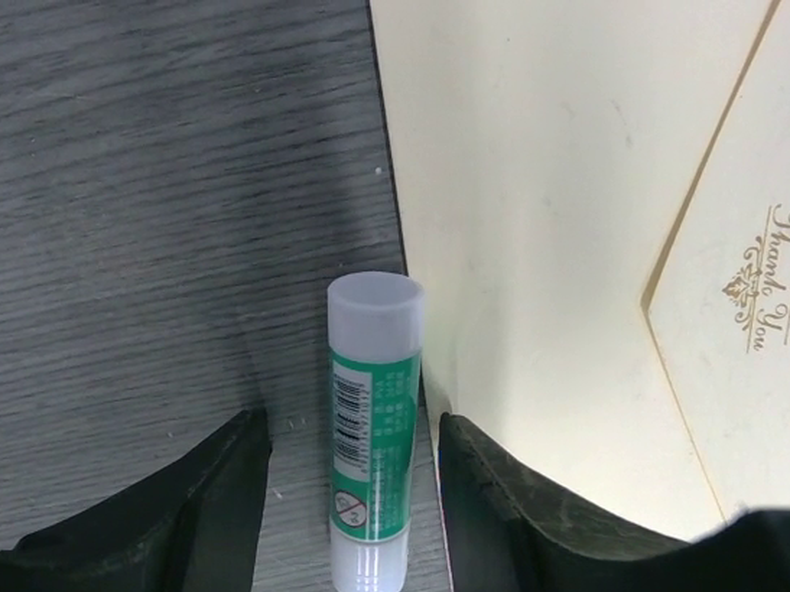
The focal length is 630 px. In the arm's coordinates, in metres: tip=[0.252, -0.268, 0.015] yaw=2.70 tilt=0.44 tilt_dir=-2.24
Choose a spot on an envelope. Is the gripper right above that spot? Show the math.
Envelope: at (656, 150)
Where the gripper would land: (350, 425)
Gap right in the picture ≈ 0.062 m
Gap up in the picture ≈ 0.063 m
Picture right, in the arm's axes = (cos(yaw), sin(yaw)) = (cos(2.70), sin(2.70)) = (-0.904, 0.427)
Picture up, in the arm's axes = (-sin(yaw), cos(yaw)) = (-0.427, -0.904)
Move = gap right × picture right + gap up × picture up = 0.062 × (-0.904, 0.427) + 0.063 × (-0.427, -0.904) = (-0.083, -0.030) m
Target = tip + move = (0.252, -0.268) + (-0.083, -0.030) = (0.169, -0.298) m
Length of the move = √((-0.083)² + (-0.030)²) = 0.088 m
Lined up (within 0.02 m)? 0.088 ≥ 0.02, so no
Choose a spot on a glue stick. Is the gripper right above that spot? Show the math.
Glue stick: at (376, 299)
Where the gripper would land: (350, 425)
Gap right in the picture ≈ 0.004 m
Gap up in the picture ≈ 0.037 m
Picture right, in the arm's axes = (cos(yaw), sin(yaw)) = (cos(2.70), sin(2.70)) = (-0.904, 0.427)
Picture up, in the arm's axes = (-sin(yaw), cos(yaw)) = (-0.427, -0.904)
Move = gap right × picture right + gap up × picture up = 0.004 × (-0.904, 0.427) + 0.037 × (-0.427, -0.904) = (-0.019, -0.032) m
Target = tip + move = (0.252, -0.268) + (-0.019, -0.032) = (0.233, -0.300) m
Length of the move = √((-0.019)² + (-0.032)²) = 0.037 m
Lined up (within 0.02 m)? 0.037 ≥ 0.02, so no
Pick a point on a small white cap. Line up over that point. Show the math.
Small white cap: at (367, 562)
Where the gripper would land: (350, 425)
Gap right in the picture ≈ 0.002 m
Gap up in the picture ≈ -0.029 m
Picture right, in the arm's axes = (cos(yaw), sin(yaw)) = (cos(2.70), sin(2.70)) = (-0.904, 0.427)
Picture up, in the arm's axes = (-sin(yaw), cos(yaw)) = (-0.427, -0.904)
Move = gap right × picture right + gap up × picture up = 0.002 × (-0.904, 0.427) + (-0.029) × (-0.427, -0.904) = (0.011, 0.027) m
Target = tip + move = (0.252, -0.268) + (0.011, 0.027) = (0.263, -0.241) m
Length of the move = √(0.011² + 0.027²) = 0.029 m
Lined up before the move (within 0.02 m)? 0.029 ≥ 0.02, so no
